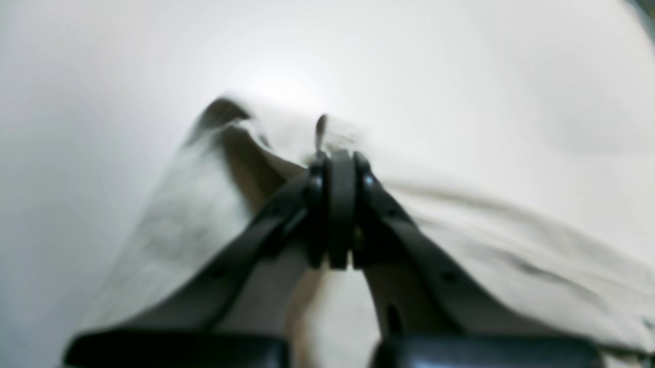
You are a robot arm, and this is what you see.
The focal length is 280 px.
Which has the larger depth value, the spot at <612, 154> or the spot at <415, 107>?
the spot at <612, 154>
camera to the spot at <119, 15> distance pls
around 17.2 centimetres
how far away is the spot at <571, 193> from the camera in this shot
around 24.5 centimetres
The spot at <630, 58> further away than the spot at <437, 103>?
yes
